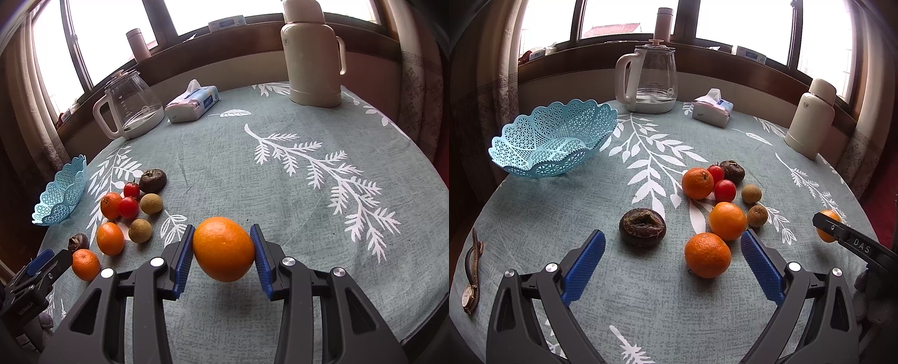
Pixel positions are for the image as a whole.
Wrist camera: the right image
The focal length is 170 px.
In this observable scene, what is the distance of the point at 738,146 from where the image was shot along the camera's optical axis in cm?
33.5

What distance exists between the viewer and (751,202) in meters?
0.211

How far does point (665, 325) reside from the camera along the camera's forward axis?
3.90 inches

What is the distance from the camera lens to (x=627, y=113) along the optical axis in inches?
16.32

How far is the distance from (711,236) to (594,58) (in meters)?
0.747

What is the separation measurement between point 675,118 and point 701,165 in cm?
20.4

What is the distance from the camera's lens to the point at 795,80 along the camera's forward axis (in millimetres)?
492

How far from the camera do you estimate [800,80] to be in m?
0.559

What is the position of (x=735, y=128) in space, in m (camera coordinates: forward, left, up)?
(0.422, -0.170, 0.145)

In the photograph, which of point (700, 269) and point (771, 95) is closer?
point (700, 269)

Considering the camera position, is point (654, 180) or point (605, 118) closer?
point (654, 180)

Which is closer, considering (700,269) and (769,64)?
(700,269)

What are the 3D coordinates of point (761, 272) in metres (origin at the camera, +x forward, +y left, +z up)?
(0.079, -0.051, -0.050)

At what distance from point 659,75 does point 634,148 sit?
0.844 ft

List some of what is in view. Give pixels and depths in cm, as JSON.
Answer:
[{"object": "orange", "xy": [707, 255], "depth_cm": 12.1}, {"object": "basket", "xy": [553, 138], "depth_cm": 26.2}, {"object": "worktop", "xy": [589, 202], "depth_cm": 18.4}]

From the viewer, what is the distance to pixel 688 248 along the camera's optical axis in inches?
5.20

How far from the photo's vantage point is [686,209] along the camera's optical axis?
0.199 m

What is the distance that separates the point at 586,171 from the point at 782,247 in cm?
27.7
